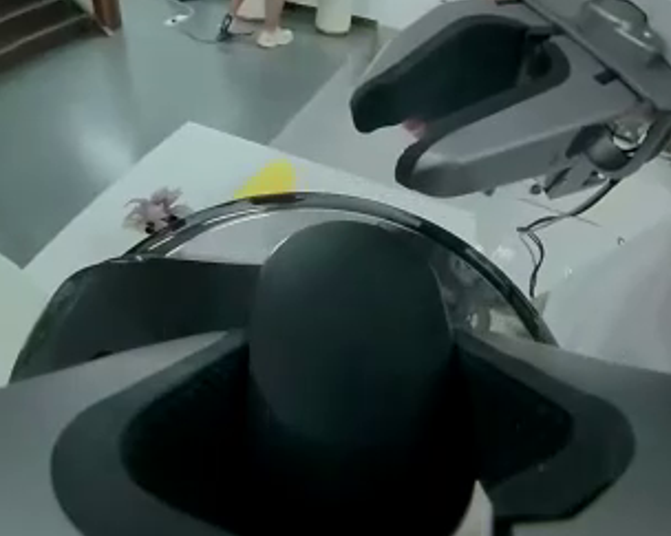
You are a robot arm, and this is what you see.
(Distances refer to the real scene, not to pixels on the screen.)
Point [292, 54] and point [215, 369]: distance?
The distance of point [292, 54] from point [215, 369] is about 92 inches.
Point [493, 144] and point [217, 18]: distance?
The distance of point [493, 144] from point [217, 18] is about 118 inches.
Point [243, 190] and point [257, 389]: distance?
The distance of point [243, 190] from point [257, 389] is about 17 inches.
For this photo, is point [292, 54] or point [493, 144] closer to the camera?
Comparing how far point [292, 54] and point [493, 144] are from the camera, the nearer is point [493, 144].
Could you estimate how far point [243, 190] is from the camera?
Point [243, 190] has a depth from the camera of 19 inches.
Need to know how much deeper point [217, 18] is than point [316, 285].
Relative to point [316, 285], point [217, 18] is further back by 79 inches.
